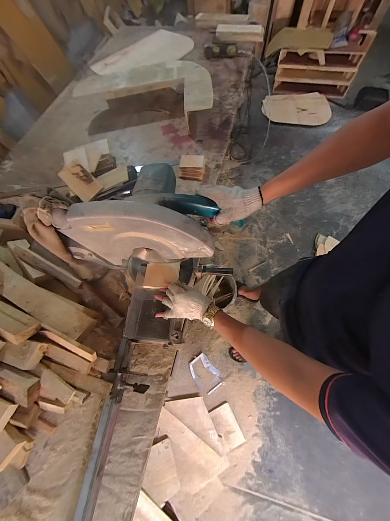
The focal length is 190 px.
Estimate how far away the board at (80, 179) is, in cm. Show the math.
Opposite edges: (64, 165), (95, 196)
True span ≈ 19.2 cm
Apparent span = sqrt((95 - 64)^2 + (196 - 165)^2) = 44 px
Depth = focal length * true span / apparent span = 190 * 19.2 / 44 = 82.9 cm
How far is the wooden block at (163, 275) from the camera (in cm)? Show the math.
Opposite edges: (144, 276), (178, 276)
True span ≈ 10.9 cm
Apparent span = 178 - 144 = 34 px
Depth = focal length * true span / apparent span = 190 * 10.9 / 34 = 60.9 cm
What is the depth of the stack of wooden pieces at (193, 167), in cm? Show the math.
Opposite edges: (179, 167), (205, 167)
True span ≈ 11.8 cm
Apparent span = 205 - 179 = 26 px
Depth = focal length * true span / apparent span = 190 * 11.8 / 26 = 86.2 cm
